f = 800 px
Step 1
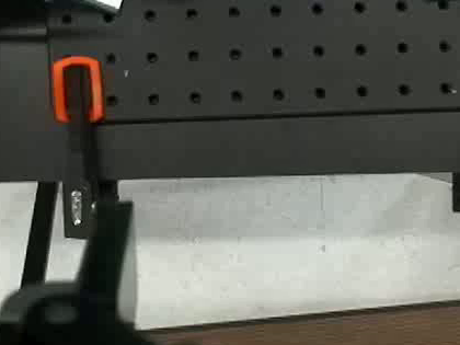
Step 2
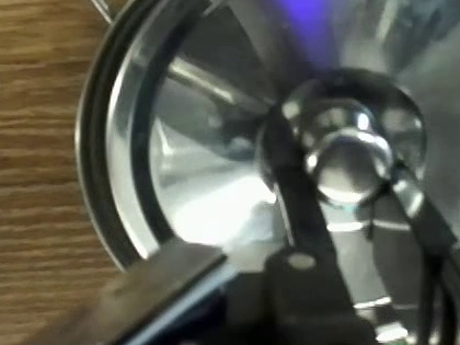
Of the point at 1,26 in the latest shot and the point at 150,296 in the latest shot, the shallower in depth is the point at 150,296 in the latest shot.
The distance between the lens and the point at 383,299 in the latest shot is 0.5 feet.
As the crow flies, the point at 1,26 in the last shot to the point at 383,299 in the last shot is 0.4 feet.
